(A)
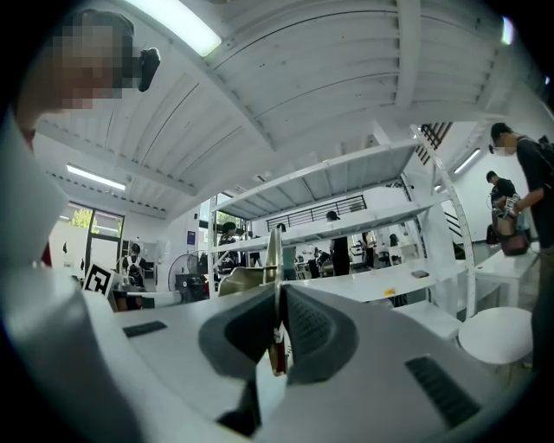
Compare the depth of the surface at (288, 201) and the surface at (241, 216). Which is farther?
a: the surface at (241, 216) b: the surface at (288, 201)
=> a
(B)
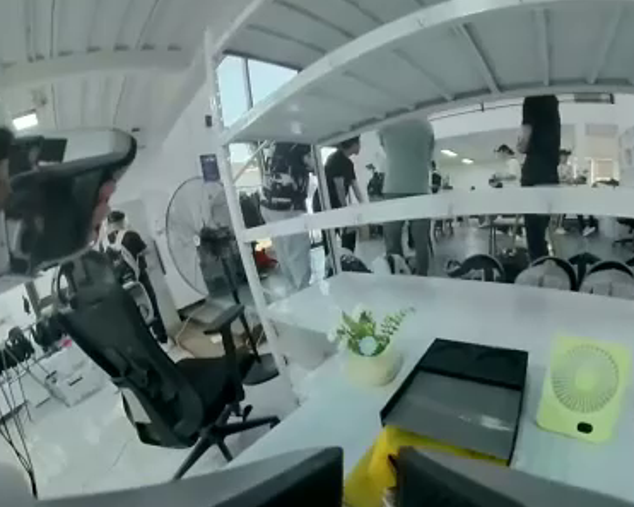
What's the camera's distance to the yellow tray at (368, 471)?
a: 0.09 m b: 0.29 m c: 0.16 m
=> b
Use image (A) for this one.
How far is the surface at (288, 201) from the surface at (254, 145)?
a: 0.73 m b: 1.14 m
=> b
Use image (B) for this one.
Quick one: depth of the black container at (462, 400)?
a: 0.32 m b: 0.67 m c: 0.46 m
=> a
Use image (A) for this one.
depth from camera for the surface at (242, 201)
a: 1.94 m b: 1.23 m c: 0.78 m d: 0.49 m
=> b
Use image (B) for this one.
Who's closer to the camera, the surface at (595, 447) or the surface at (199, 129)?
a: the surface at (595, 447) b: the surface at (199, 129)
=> a
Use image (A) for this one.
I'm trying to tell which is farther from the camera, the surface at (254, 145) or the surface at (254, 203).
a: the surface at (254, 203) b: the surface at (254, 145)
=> b
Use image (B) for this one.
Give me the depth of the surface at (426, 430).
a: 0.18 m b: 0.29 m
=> b
